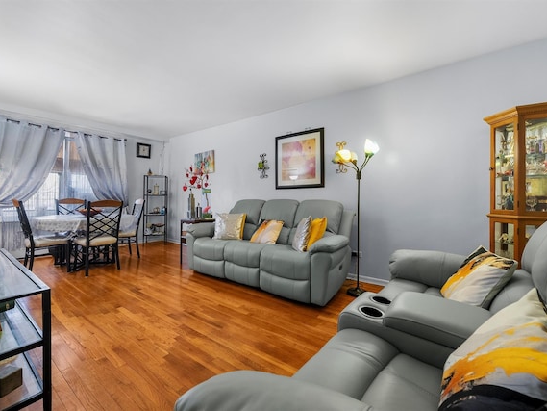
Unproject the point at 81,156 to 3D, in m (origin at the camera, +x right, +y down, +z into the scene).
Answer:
(-3.63, -0.92, 4.66)

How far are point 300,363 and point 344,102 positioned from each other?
3063mm

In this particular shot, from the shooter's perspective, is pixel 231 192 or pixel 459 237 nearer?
pixel 459 237

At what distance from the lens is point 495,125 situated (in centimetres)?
228

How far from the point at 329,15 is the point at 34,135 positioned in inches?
194

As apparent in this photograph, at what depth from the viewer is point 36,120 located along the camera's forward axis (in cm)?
415

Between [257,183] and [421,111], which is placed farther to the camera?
[257,183]

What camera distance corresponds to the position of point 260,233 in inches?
129

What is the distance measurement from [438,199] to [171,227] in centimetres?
524

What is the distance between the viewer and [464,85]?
8.69 ft

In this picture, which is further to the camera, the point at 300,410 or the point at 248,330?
the point at 248,330

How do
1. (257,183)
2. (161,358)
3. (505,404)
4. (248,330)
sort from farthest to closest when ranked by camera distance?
(257,183)
(248,330)
(161,358)
(505,404)

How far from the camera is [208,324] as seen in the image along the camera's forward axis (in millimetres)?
2088

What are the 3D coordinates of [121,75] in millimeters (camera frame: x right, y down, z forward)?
(-1757, -1498, 2873)

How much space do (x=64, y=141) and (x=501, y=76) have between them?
636 centimetres

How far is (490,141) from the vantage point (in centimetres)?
236

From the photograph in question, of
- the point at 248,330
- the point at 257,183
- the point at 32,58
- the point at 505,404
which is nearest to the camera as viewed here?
the point at 505,404

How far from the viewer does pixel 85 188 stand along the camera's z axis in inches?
188

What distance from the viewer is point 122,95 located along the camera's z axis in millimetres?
3451

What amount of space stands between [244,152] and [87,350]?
3.47 metres

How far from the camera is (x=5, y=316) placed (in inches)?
54.9

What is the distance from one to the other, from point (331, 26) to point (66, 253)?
4295mm

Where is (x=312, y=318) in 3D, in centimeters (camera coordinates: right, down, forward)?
(35, 100, 226)
